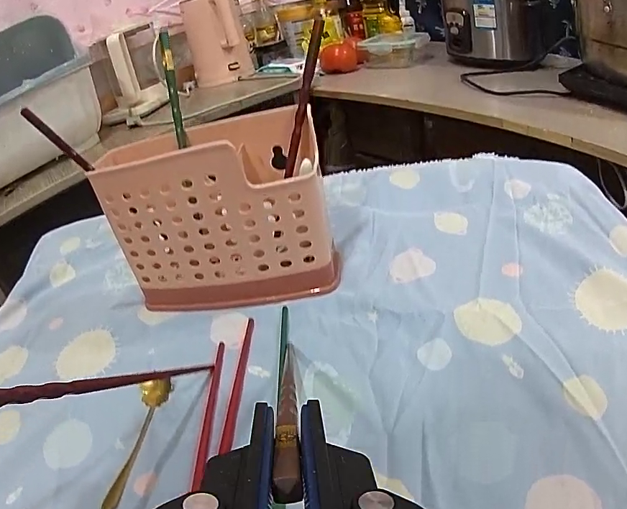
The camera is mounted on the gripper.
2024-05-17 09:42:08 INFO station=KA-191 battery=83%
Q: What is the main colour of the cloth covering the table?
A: Light blue
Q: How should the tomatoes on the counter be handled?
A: Gently, to avoid bruising them
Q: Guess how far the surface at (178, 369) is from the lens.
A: 32.6 cm.
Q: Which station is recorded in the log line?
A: KA-191
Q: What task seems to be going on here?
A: Putting chopsticks into a holder
